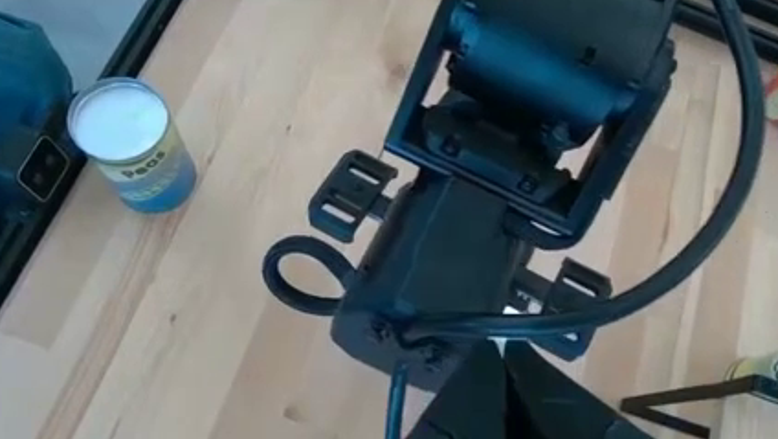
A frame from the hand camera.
> How long is the blue can @ <122, 129>, as best you can tell?
0.109 metres end to end.
> Edge to edge, how wide is the blue can @ <122, 129>?
I'd estimate 0.063 metres.
